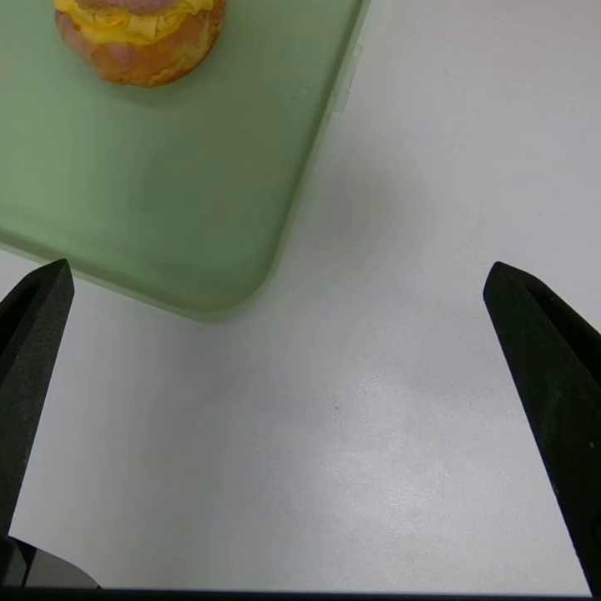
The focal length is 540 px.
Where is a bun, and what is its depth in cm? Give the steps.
Location: (145, 40)
Edge pixels: (66, 43), (214, 43)
Apparent size = 214 - 66 = 148 px
Real size: about 6.3 cm
Depth = focal length * real size / apparent size = 540 * 6.3 / 148 = 23.0 cm
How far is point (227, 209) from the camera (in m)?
0.255
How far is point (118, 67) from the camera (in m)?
0.227
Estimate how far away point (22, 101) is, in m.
0.266
